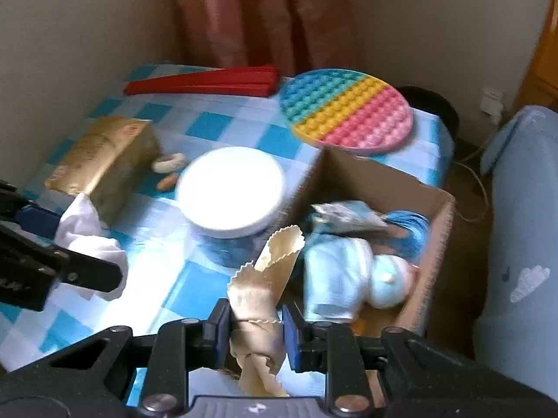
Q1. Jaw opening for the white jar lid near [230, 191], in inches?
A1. 3.8

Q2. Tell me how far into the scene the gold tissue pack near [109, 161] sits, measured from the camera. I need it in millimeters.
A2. 325

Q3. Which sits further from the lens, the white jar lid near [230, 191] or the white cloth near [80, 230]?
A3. white jar lid

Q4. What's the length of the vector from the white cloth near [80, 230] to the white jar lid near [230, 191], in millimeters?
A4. 131

